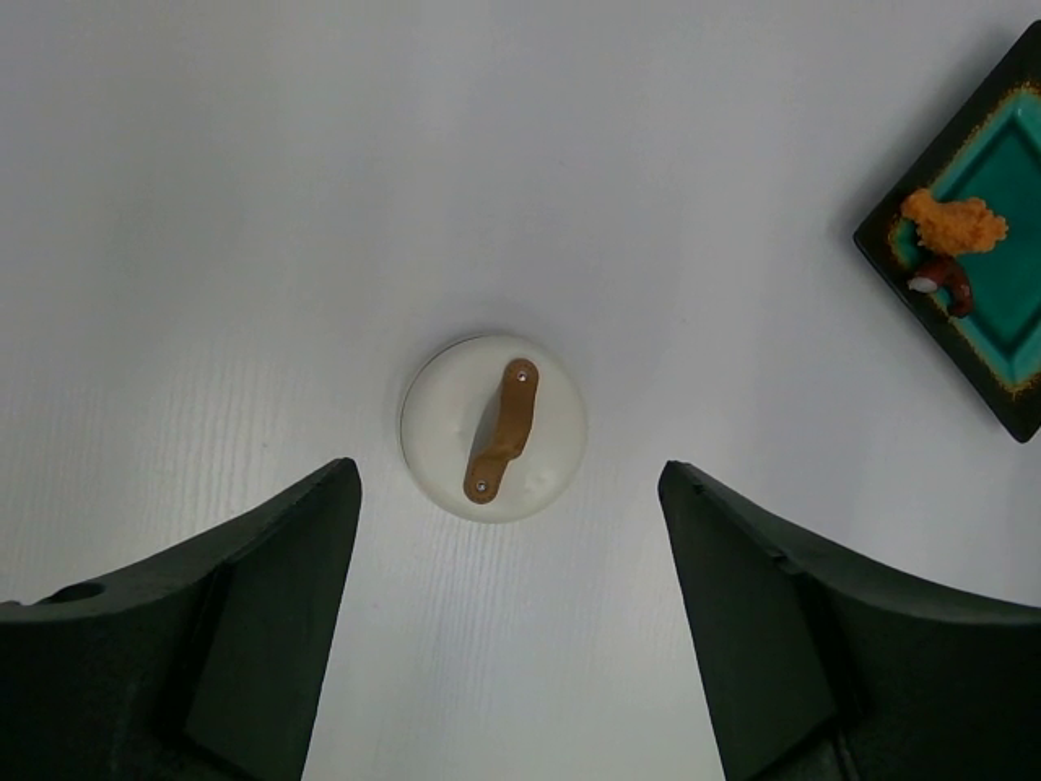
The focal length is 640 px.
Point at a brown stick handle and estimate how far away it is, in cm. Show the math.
Pixel: (485, 471)
Opposite edges: (478, 504), (531, 364)
Size in the image = √((531 - 478)² + (504 - 364)²) = 150 px
Physical size ≈ 8.2 cm
Distance = focal length × physical size / size in the image = 640 × 8.2 / 150 = 35.0 cm
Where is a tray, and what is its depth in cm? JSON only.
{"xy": [984, 155], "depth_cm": 43.5}
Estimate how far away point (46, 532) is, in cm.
32.1
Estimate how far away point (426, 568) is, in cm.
36.8
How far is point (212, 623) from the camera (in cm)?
7.8
